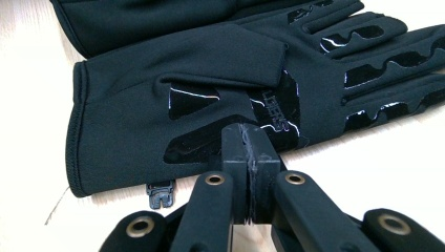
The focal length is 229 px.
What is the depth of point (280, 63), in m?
0.139
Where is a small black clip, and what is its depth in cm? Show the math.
Position in the image: (159, 191)
Endpoints: (159, 183), (162, 207)
Apparent size = √((162 − 159)² + (207 − 183)²) = 24 px
Real size ≈ 1.1 cm
Distance = focal length × real size ÷ apparent size = 229 × 1.1 ÷ 24 = 10.5 cm
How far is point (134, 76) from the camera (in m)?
0.138
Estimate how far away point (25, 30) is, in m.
0.187
